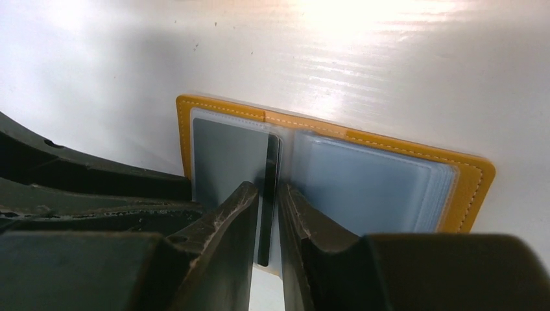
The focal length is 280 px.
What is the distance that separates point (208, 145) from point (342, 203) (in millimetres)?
85

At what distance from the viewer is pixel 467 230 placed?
121 mm

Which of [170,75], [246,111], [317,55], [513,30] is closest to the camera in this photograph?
[513,30]

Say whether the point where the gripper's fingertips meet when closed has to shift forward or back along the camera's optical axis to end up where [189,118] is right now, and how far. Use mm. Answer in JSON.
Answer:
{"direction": "forward", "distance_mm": 24}

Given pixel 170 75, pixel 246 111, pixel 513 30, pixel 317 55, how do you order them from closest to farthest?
pixel 513 30 < pixel 317 55 < pixel 246 111 < pixel 170 75

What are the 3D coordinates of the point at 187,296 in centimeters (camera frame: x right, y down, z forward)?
(-1.4, 2.4, 4.6)

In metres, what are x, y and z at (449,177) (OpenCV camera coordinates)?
(0.075, 0.010, 0.118)

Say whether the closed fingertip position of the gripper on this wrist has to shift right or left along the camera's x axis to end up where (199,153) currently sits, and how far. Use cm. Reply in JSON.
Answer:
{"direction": "left", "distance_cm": 4.4}

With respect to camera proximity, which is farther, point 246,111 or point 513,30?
point 246,111

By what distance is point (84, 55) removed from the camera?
20.7 cm

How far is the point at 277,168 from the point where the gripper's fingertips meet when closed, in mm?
12

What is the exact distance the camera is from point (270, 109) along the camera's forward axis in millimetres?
149

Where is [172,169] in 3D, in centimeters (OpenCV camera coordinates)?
(-7.2, 1.1, 20.1)

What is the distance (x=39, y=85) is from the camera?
25.1 cm

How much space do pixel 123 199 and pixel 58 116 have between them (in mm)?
174

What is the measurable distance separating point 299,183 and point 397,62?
0.240 ft

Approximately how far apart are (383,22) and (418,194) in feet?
0.246

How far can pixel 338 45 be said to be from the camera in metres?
0.123

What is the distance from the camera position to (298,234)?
81mm

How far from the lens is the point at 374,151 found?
0.421 feet

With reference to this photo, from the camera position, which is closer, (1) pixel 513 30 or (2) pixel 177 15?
(1) pixel 513 30

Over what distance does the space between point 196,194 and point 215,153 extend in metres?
0.036

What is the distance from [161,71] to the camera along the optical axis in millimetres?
176

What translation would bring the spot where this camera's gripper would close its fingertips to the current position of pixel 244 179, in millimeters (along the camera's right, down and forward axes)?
(-14, -3, 15)

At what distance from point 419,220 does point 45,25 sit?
11.56 inches

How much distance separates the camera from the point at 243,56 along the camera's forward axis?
0.146 meters

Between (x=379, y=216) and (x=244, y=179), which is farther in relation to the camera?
(x=244, y=179)
